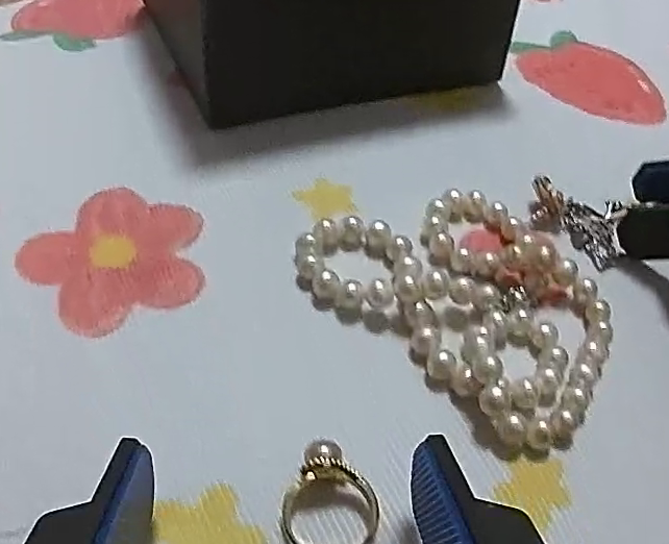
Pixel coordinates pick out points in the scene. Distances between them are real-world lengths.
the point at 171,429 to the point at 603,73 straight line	25.8 centimetres
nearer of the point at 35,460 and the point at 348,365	the point at 35,460
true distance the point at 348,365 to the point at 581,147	14.2 centimetres
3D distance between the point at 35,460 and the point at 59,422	1.1 centimetres
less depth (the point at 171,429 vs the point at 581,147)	the point at 171,429
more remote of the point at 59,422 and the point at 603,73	the point at 603,73
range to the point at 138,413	14.4 centimetres
